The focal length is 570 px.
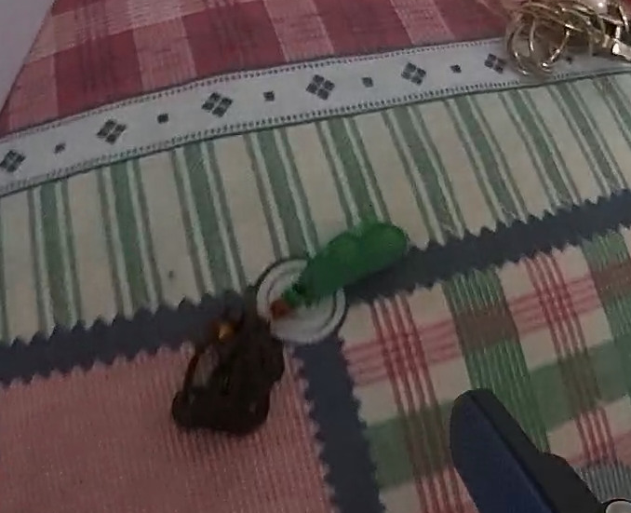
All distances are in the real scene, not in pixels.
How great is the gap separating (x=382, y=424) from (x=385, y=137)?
8.2cm

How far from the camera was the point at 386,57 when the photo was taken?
0.179 m

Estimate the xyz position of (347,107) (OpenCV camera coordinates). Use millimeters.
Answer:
(10, -45, 171)

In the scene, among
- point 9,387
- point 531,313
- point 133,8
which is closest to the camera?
point 9,387

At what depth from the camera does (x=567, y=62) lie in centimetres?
18.9

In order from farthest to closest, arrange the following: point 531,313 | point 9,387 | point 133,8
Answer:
point 133,8 > point 531,313 > point 9,387

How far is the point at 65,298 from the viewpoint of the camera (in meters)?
0.142

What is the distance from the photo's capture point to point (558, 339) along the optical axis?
153 mm

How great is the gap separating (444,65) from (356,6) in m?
0.037

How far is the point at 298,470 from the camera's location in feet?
0.440

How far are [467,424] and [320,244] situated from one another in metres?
0.066

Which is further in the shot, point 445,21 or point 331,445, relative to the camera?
point 445,21

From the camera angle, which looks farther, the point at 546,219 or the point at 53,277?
the point at 546,219

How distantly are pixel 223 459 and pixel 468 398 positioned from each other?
0.061m

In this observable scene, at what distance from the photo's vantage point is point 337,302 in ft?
0.493

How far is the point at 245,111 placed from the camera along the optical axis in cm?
16.6

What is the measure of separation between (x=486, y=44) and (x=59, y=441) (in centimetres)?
18.3

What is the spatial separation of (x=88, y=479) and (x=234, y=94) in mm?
117

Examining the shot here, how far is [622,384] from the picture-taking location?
15.0cm

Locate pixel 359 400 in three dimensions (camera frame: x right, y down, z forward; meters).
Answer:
(0.012, 0.036, 0.142)

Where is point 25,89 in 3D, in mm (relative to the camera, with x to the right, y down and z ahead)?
(-92, -54, 163)

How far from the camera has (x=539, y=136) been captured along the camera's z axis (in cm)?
17.6

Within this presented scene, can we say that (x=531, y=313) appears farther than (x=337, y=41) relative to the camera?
No
